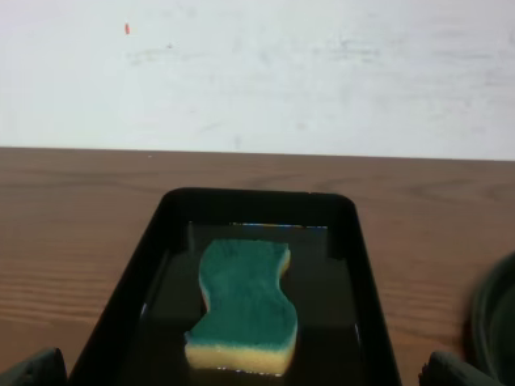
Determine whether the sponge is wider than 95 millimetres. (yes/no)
no
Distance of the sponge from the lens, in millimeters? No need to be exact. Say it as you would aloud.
two hundred seventy-six millimetres
